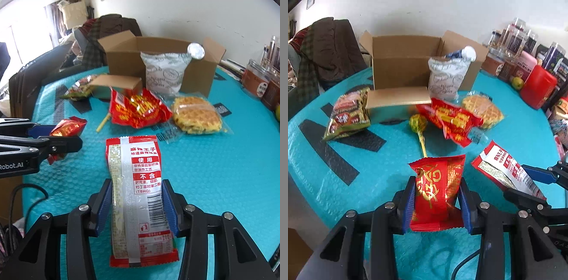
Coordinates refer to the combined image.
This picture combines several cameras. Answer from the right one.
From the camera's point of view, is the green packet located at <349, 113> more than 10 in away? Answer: No.
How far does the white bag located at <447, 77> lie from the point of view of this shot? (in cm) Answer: 20.1 cm.
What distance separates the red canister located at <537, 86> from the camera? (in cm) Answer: 29.5 cm.
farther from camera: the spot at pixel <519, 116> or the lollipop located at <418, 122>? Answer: The spot at pixel <519, 116>.
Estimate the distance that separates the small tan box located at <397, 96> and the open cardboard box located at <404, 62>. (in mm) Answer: 62 mm.
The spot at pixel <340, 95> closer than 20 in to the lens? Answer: Yes.
